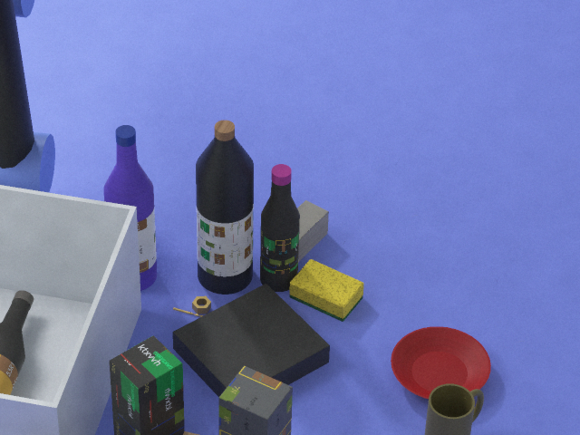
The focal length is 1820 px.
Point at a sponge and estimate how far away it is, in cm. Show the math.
Location: (326, 290)
Edges: (295, 275), (357, 304)
Apparent size = √((357 - 295)² + (304 - 275)²) = 68 px
Real size ≈ 10.7 cm
Depth = focal length · real size / apparent size = 1820 · 10.7 / 68 = 286.4 cm
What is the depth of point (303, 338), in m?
2.751
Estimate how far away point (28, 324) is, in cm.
281.0
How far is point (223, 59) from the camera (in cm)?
330.1
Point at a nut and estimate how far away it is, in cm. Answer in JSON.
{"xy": [201, 301], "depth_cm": 284.9}
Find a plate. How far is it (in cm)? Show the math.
Location: (439, 360)
Edges: (392, 368), (486, 352)
Apparent size = √((486 - 392)² + (368 - 352)²) = 95 px
Real size ≈ 14.7 cm
Depth = focal length · real size / apparent size = 1820 · 14.7 / 95 = 281.6 cm
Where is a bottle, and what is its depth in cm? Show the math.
Location: (279, 233)
Edges: (261, 227), (299, 228)
Apparent size = √((299 - 261)² + (228 - 227)²) = 38 px
Real size ≈ 5.9 cm
Depth = focal length · real size / apparent size = 1820 · 5.9 / 38 = 282.6 cm
